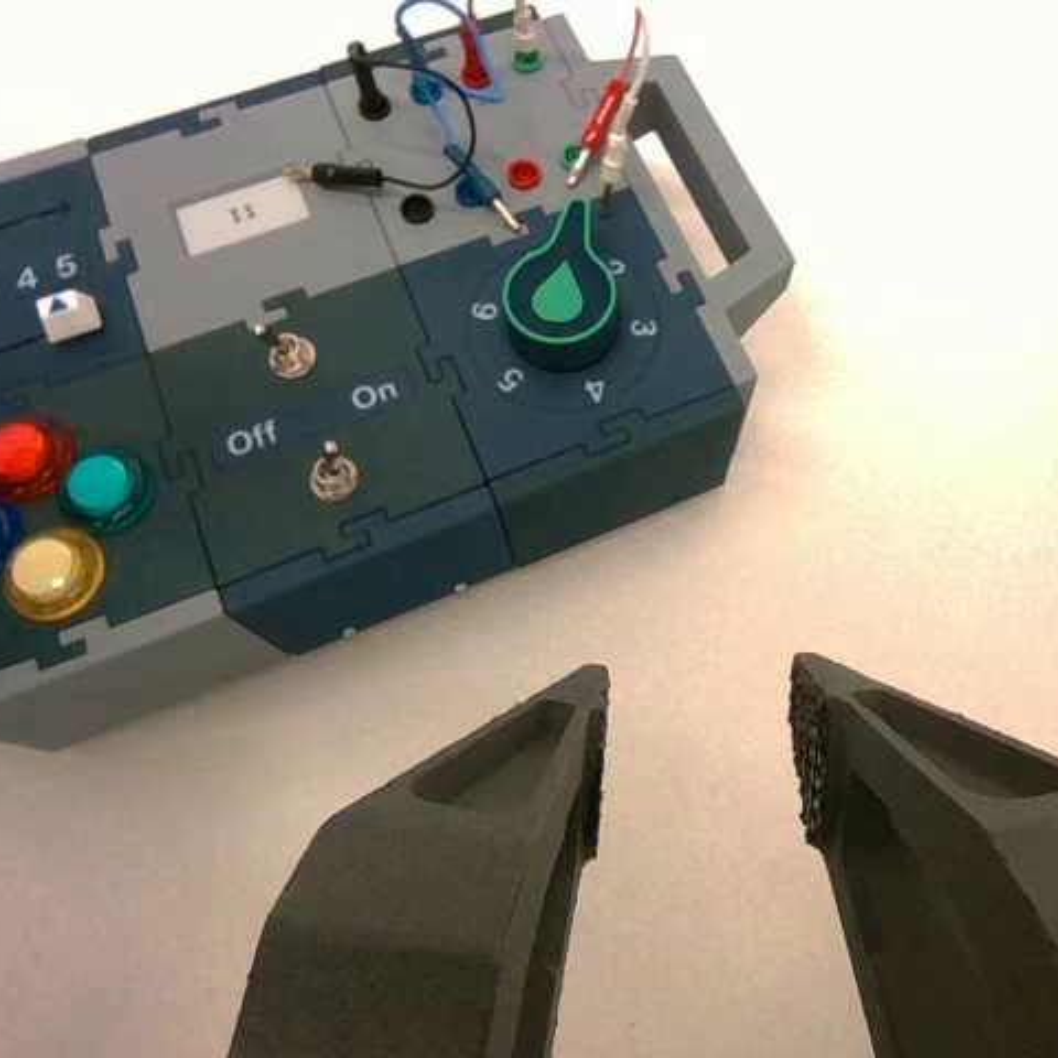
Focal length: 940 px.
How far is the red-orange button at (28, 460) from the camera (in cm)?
34.1
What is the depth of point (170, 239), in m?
0.375
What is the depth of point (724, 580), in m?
0.424
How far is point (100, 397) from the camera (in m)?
0.351
